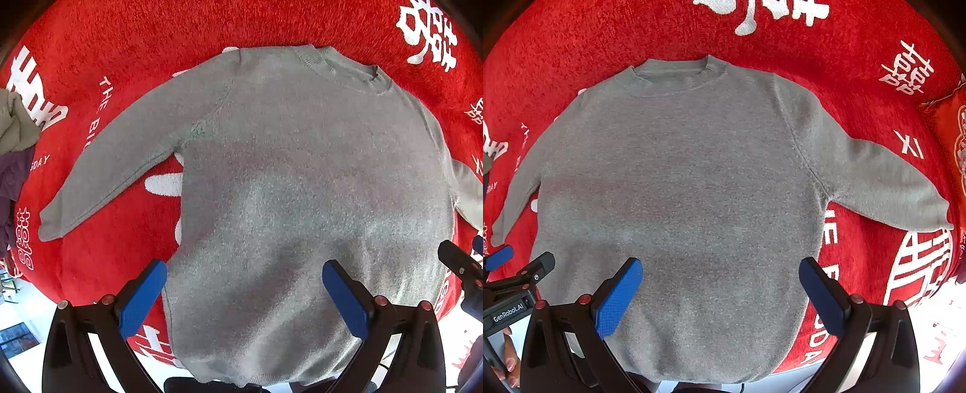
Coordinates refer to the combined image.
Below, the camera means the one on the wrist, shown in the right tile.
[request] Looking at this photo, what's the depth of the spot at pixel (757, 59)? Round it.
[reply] 21 centimetres
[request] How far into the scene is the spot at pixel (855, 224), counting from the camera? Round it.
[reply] 19 centimetres
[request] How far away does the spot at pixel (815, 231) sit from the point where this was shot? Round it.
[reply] 18 centimetres
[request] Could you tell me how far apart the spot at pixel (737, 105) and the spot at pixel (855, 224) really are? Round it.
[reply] 21 centimetres
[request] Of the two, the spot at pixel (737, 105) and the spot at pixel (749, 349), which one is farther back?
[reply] the spot at pixel (737, 105)
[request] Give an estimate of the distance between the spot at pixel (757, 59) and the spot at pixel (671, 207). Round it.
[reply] 24 centimetres
